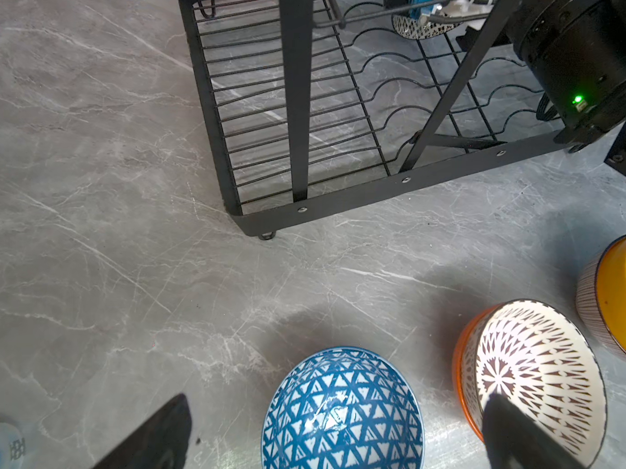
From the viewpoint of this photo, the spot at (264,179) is 32.3 cm away.
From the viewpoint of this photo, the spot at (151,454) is 7.4 cm away.
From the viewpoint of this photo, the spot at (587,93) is 17.4 cm away.
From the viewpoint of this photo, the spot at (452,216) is 31.3 cm away.
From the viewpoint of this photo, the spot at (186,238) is 31.0 cm away.
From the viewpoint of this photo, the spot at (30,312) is 29.3 cm away.
